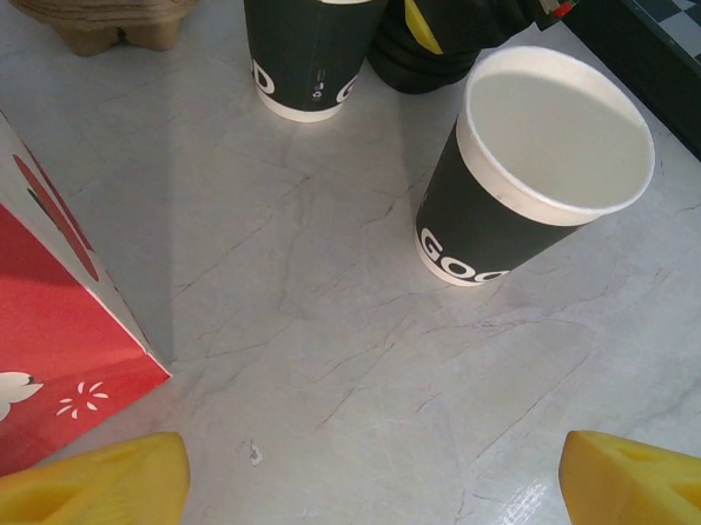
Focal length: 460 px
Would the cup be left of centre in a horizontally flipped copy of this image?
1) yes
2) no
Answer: 1
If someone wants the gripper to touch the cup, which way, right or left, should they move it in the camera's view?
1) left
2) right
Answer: 2
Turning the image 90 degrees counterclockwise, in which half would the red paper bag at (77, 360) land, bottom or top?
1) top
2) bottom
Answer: 2
